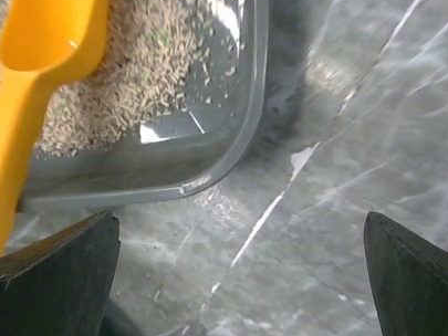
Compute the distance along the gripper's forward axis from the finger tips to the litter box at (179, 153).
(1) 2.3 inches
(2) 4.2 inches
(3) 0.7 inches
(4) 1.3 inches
(2) 4.2 inches

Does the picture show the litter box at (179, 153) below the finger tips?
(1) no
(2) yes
(1) no

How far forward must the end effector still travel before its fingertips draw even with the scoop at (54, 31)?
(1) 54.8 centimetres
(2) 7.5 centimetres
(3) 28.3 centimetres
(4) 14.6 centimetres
(4) 14.6 centimetres

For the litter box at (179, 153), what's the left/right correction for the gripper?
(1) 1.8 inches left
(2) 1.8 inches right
(1) 1.8 inches left

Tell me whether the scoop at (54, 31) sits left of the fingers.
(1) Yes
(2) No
(1) Yes

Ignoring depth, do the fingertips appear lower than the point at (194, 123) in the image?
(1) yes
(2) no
(1) yes

